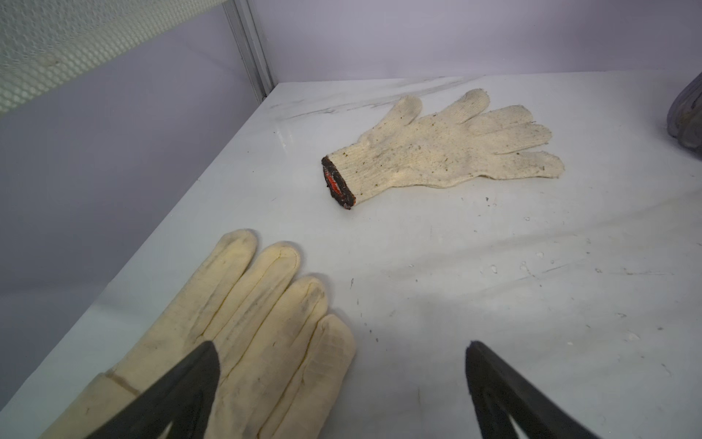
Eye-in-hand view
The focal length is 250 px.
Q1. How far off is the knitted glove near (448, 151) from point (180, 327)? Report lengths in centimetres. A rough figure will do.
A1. 26 cm

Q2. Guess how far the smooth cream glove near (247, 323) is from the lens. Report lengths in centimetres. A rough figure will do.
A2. 16 cm

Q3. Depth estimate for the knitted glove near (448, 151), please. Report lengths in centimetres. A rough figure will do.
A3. 24 cm

